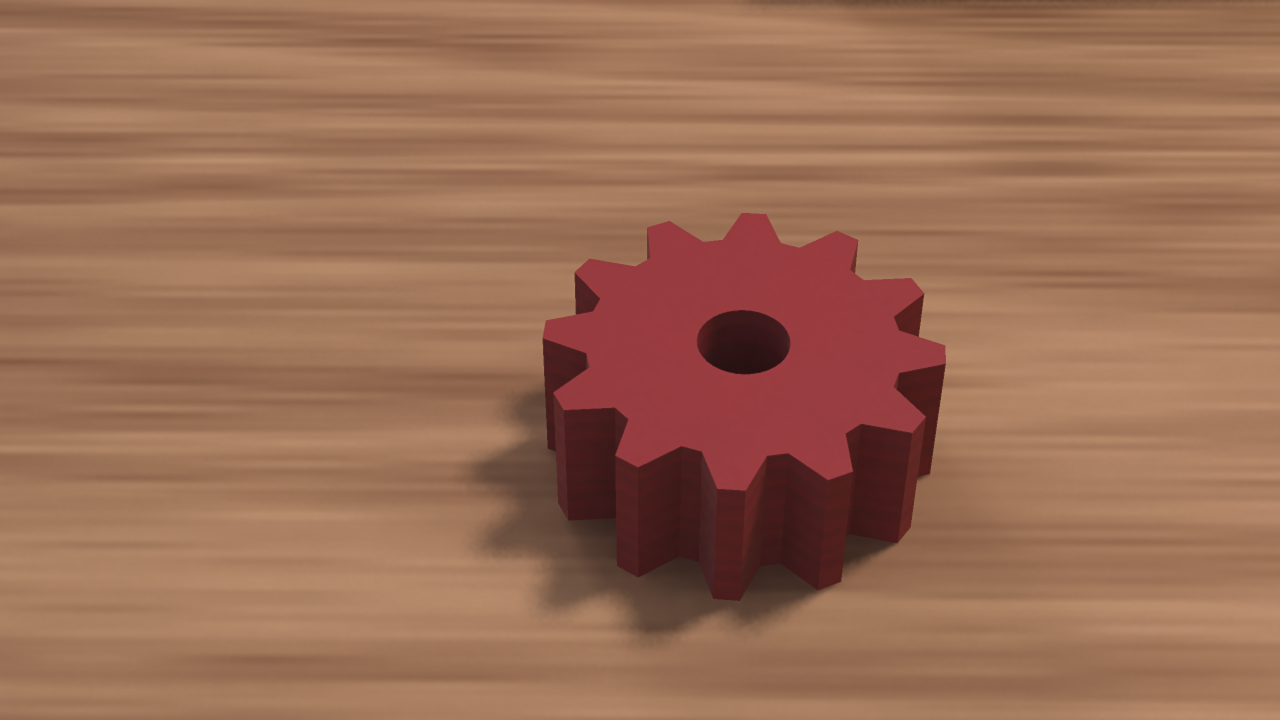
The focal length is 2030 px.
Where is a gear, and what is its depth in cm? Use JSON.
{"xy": [741, 435], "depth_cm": 26.1}
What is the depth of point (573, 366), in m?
0.275
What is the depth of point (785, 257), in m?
0.286
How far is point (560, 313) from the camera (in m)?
0.310
